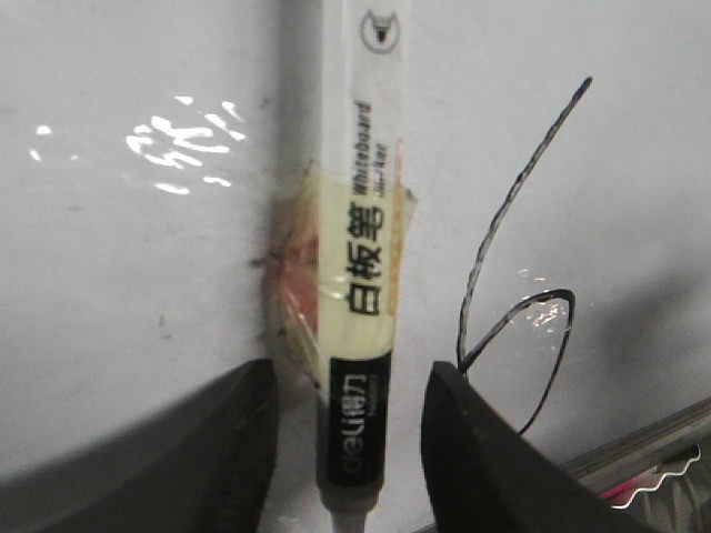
Operator: in my own camera frame should I move up or down so I'm pointing straight at the taped whiteboard marker at (361, 279)
Reply in plain English.
Robot: That's a move up.
